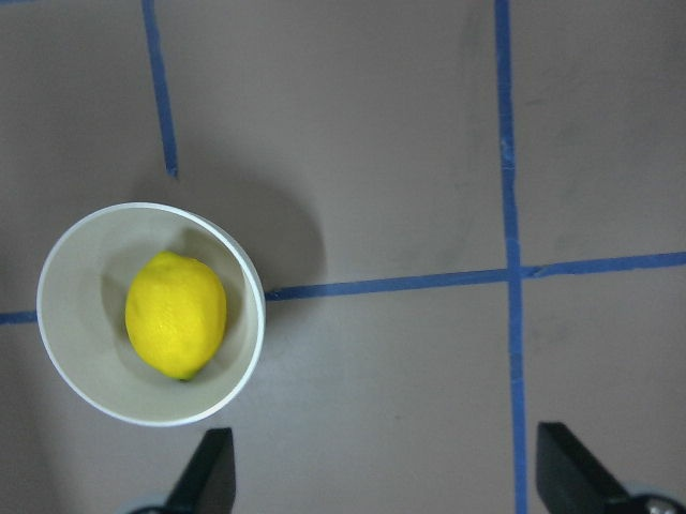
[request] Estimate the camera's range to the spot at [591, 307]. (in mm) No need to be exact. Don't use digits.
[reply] three hundred sixty-seven millimetres
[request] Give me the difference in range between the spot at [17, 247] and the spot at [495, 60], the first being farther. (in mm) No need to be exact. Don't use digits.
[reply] fifty-eight millimetres
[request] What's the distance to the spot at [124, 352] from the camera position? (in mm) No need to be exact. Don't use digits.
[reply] three hundred seventy-five millimetres
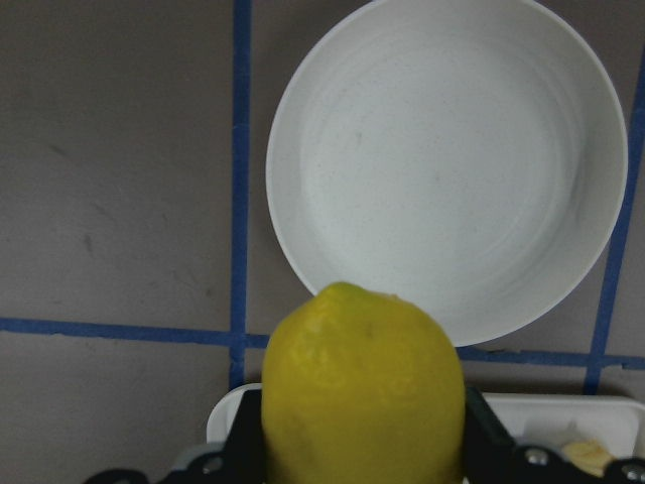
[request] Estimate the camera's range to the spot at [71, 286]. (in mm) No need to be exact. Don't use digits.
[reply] two hundred ninety-seven millimetres
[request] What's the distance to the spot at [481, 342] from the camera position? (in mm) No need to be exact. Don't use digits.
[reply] three hundred nine millimetres
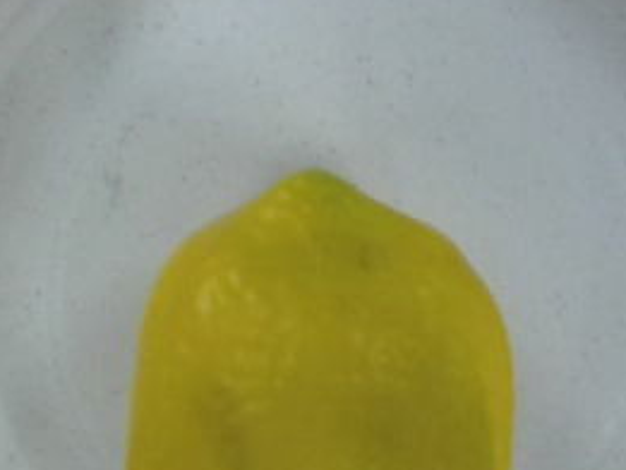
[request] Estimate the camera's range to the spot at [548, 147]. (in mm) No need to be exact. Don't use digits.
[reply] two hundred eighteen millimetres
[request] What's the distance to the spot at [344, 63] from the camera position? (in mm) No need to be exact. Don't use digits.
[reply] two hundred ten millimetres
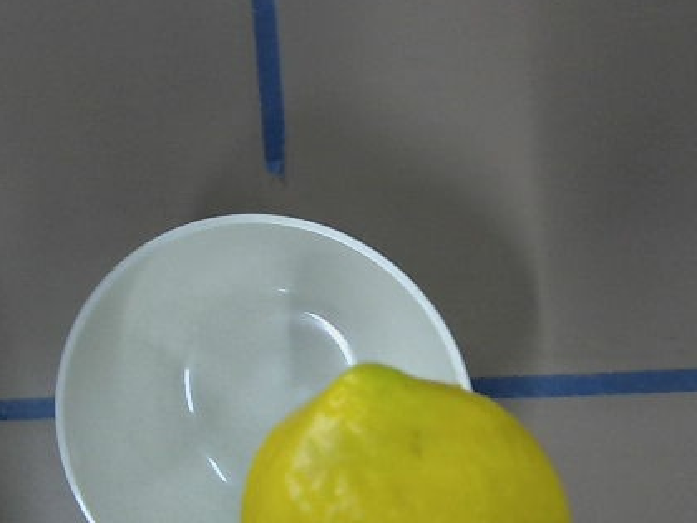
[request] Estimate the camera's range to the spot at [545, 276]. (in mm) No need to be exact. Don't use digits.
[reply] three hundred twenty-seven millimetres
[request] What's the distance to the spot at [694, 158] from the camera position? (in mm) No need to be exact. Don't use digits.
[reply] three hundred sixteen millimetres
